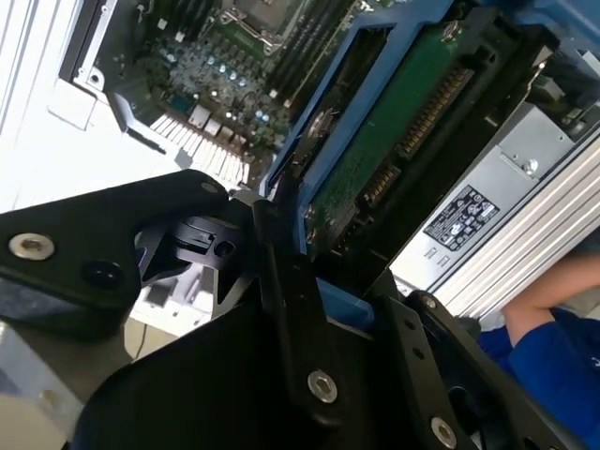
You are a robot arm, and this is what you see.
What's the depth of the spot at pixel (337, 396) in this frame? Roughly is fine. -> Roughly 7 centimetres from the viewpoint.
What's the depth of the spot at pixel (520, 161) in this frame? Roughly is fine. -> Roughly 35 centimetres from the viewpoint.
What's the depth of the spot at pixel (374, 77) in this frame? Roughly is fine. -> Roughly 13 centimetres from the viewpoint.
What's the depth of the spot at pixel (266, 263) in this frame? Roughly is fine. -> Roughly 9 centimetres from the viewpoint.
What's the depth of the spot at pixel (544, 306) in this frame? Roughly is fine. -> Roughly 83 centimetres from the viewpoint.
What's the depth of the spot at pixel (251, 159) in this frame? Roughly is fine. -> Roughly 45 centimetres from the viewpoint.
